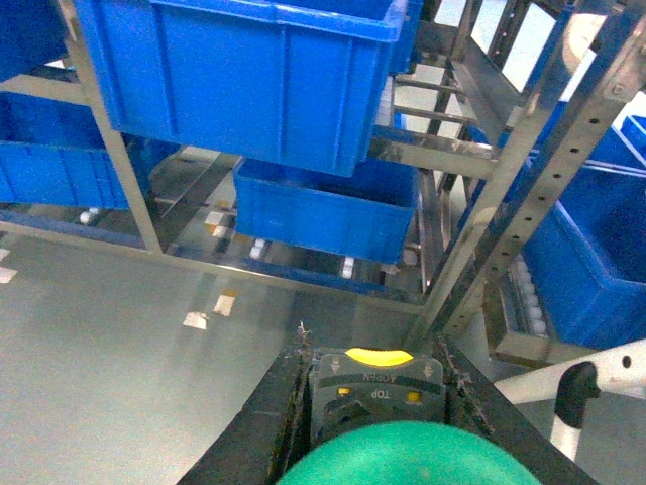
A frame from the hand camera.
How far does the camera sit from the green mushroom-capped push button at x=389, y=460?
0.058 meters
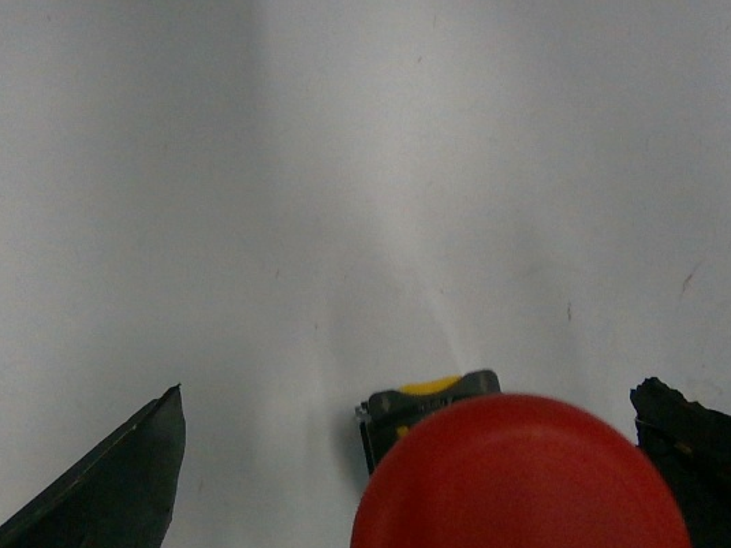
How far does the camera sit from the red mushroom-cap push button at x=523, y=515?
0.062 meters
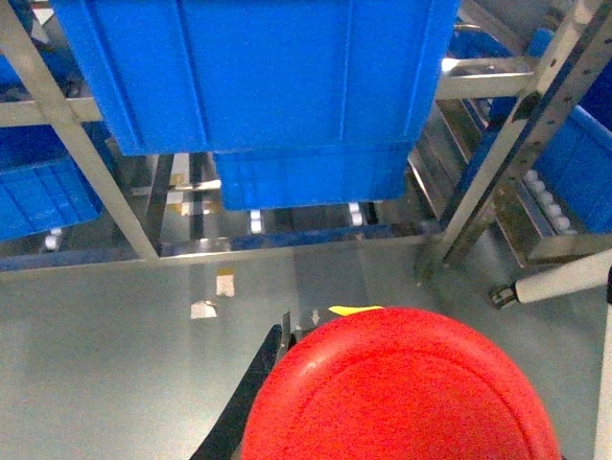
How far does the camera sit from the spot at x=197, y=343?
1.031 meters
